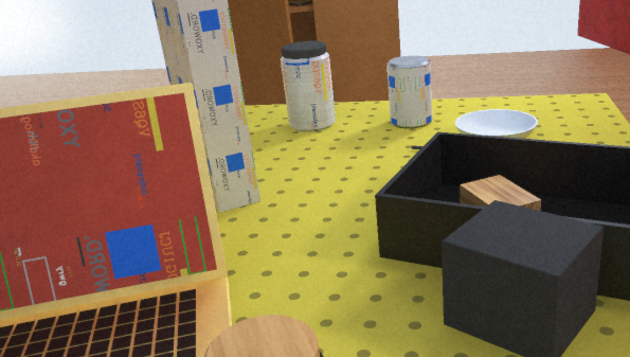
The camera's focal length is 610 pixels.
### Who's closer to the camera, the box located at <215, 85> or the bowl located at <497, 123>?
The box

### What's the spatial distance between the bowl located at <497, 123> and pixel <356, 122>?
252 millimetres

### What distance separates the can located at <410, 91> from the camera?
1002 millimetres

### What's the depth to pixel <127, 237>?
619 millimetres

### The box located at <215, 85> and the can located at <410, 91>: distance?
377 millimetres

